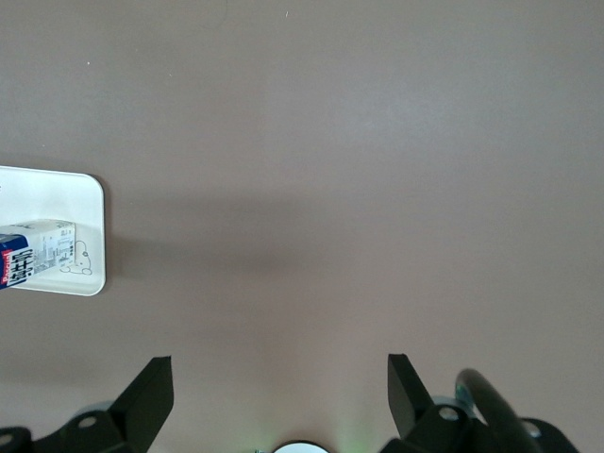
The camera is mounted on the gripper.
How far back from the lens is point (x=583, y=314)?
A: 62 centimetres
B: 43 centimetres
A

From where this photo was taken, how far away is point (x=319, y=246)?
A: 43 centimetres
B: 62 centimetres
B

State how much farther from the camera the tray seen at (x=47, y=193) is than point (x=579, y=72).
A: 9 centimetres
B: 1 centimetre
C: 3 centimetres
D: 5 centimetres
A

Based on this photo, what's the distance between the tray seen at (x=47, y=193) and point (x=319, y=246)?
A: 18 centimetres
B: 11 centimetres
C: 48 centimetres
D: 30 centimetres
C

